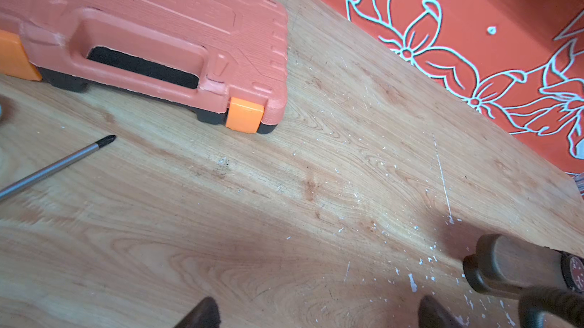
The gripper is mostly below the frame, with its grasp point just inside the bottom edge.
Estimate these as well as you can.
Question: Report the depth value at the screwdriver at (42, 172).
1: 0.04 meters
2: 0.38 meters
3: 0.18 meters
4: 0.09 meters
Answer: 3

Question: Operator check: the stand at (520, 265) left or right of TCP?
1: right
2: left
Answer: 1

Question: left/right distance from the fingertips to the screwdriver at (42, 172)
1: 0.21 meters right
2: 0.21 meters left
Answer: 2

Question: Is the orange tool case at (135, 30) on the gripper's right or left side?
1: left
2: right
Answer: 1

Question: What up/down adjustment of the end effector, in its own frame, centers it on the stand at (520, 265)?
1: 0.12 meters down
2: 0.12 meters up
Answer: 1

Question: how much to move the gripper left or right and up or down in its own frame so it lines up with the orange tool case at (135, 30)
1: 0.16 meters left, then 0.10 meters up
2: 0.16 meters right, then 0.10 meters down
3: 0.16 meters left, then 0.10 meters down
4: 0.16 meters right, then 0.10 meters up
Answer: 1

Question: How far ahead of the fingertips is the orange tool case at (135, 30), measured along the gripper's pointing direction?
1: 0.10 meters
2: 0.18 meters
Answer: 2

